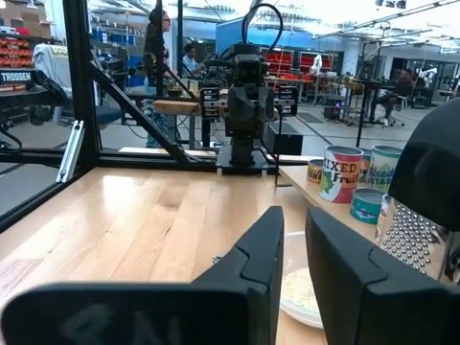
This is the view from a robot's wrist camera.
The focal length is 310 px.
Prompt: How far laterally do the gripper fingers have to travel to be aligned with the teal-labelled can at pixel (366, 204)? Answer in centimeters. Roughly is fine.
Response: right: 14 centimeters

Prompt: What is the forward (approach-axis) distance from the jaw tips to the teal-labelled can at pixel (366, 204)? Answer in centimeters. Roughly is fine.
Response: 32 centimeters

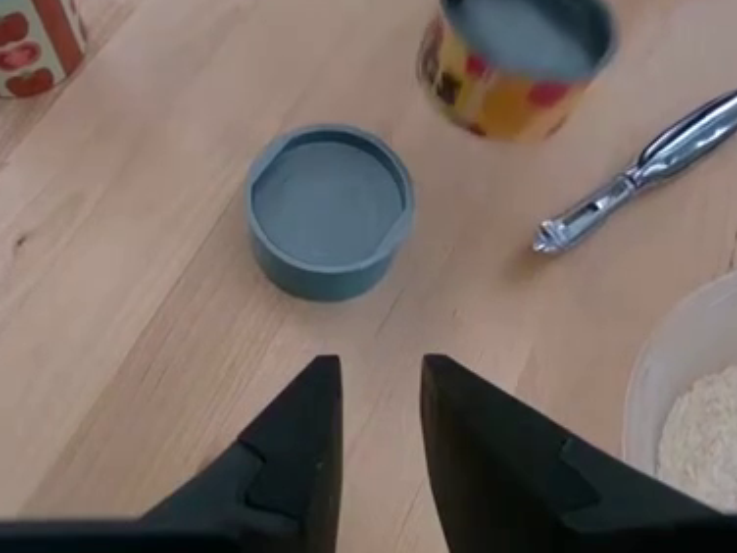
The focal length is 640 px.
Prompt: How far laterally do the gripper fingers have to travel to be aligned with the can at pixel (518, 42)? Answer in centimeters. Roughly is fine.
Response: right: 6 centimeters

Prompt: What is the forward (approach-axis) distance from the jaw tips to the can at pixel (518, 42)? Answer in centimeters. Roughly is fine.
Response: 14 centimeters

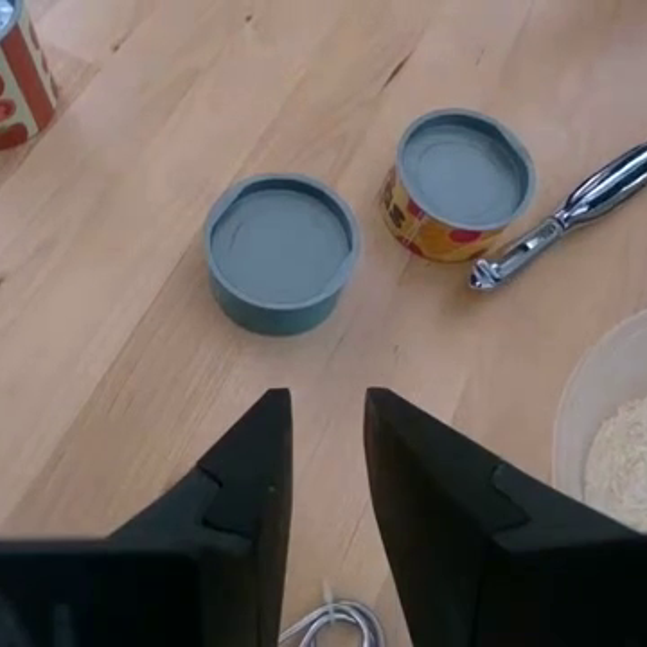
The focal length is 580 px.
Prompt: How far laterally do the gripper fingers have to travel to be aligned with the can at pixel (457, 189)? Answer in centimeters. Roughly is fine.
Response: right: 7 centimeters

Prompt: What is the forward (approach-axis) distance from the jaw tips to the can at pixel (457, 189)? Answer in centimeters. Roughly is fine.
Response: 17 centimeters

